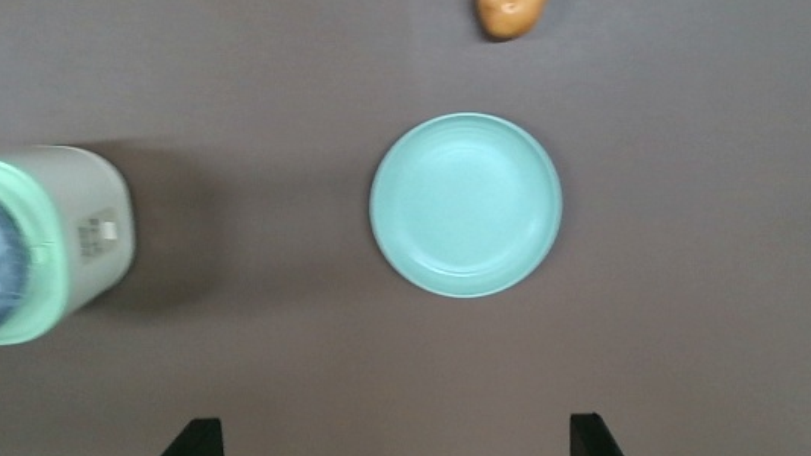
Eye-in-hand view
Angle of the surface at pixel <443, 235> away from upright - 89°
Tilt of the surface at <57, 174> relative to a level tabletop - 85°
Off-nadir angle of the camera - 14°
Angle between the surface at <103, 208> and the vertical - 4°
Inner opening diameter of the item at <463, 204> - 19 cm
